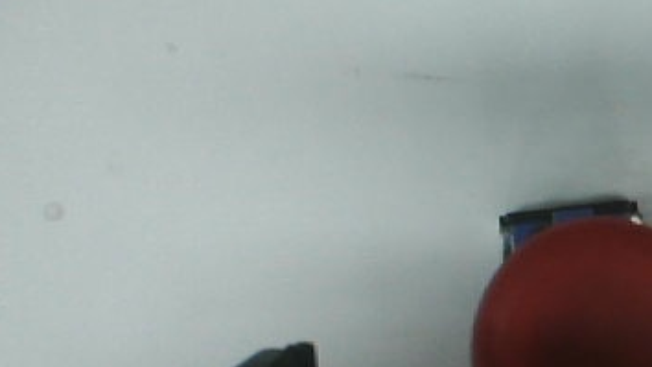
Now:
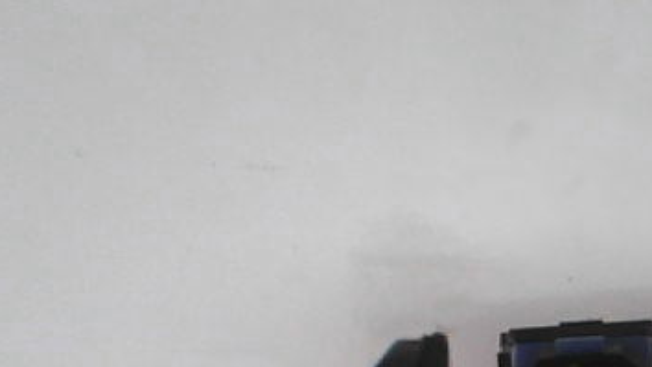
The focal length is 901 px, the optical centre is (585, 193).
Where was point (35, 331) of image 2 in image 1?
[137, 284]
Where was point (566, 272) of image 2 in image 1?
out of view
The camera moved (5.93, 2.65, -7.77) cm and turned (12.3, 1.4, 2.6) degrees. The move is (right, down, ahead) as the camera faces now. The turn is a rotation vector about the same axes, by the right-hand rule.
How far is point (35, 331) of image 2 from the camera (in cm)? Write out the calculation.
Match in image 1: (137, 284)
Lens distortion: too large to triangulate
Estimated depth ≈ 26.7 cm
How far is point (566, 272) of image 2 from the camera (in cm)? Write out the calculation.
Match in image 1: out of view, so can't triangulate
Estimated depth ≈ 28.6 cm
